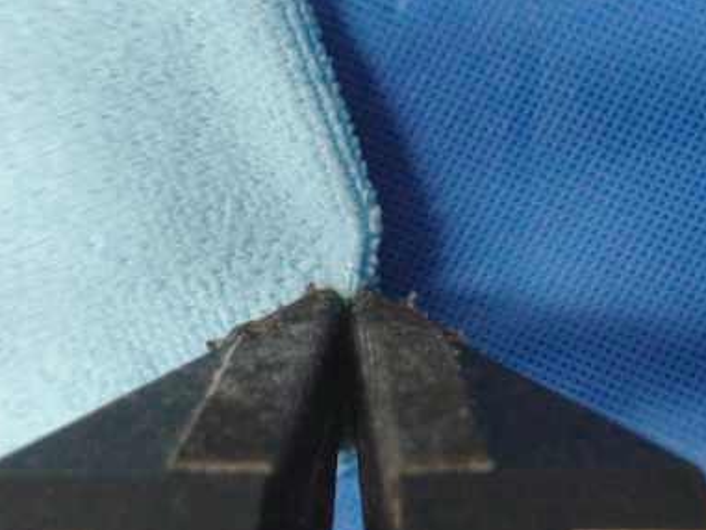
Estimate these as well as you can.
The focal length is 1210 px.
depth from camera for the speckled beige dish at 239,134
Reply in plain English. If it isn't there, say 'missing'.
missing
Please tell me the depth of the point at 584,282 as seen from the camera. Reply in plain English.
I'd say 15.2 cm.
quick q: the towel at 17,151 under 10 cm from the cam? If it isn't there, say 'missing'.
No
